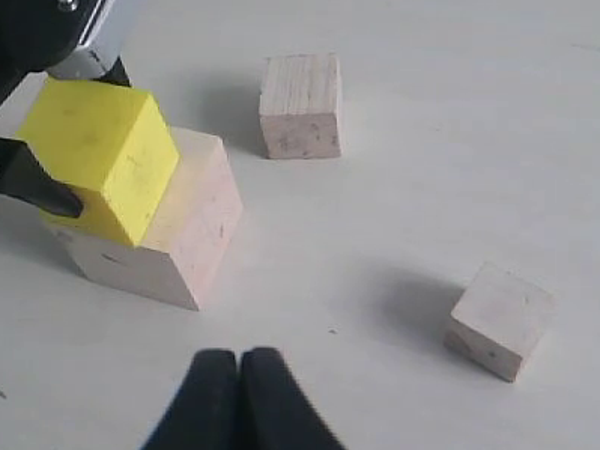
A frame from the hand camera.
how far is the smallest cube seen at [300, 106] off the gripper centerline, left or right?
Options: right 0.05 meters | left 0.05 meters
right 0.05 meters
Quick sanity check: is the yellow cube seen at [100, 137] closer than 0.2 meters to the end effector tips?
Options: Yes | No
No
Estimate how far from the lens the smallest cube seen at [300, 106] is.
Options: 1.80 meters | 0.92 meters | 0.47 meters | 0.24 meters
0.47 meters
